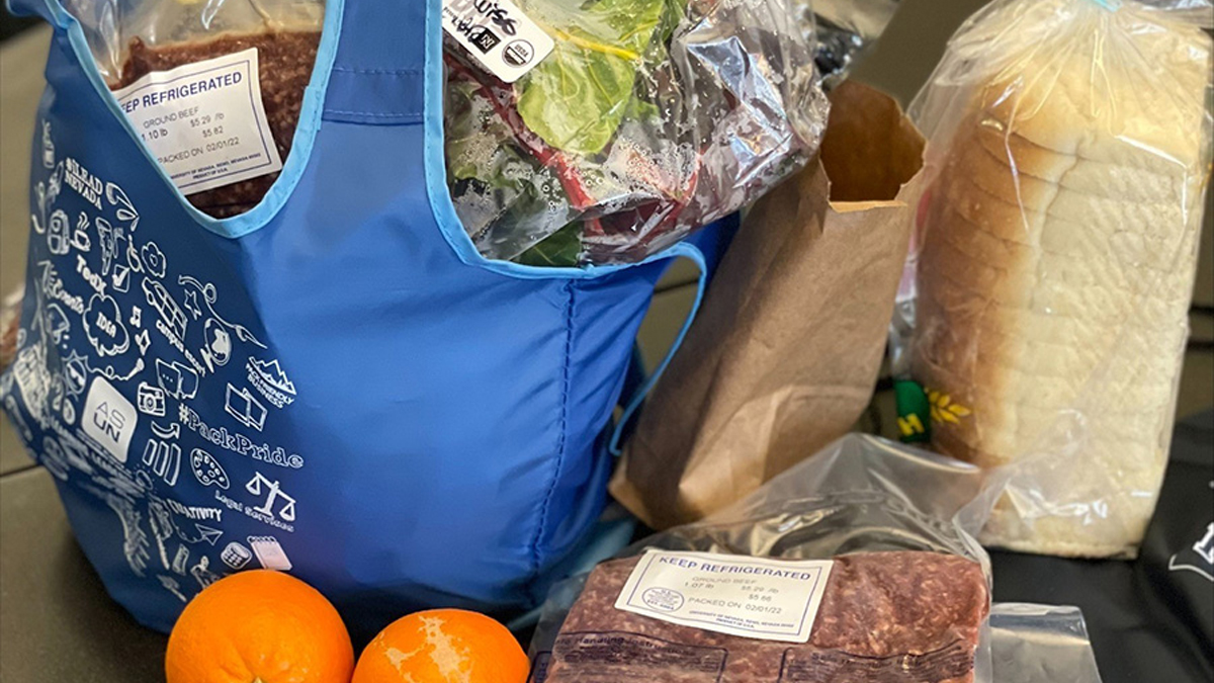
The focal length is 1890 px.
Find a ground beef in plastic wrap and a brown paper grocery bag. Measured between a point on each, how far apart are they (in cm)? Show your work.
Ground beef in plastic wrap: at (842, 643), depth: about 80.5 cm
Brown paper grocery bag: at (785, 324), depth: about 88.3 cm
Gap in the image plane: about 13.7 cm
Depth gap = 88.3 - 80.5 = 7.8 cm
Total distance = sqrt(gap in the image plane^2 + depth gap^2) = sqrt(13.7^2 + 7.8^2) = 15.8 cm
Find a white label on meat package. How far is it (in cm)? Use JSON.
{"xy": [729, 592], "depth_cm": 83.5}
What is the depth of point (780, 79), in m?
0.845
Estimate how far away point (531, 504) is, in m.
0.863
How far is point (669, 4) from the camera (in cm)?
82.0
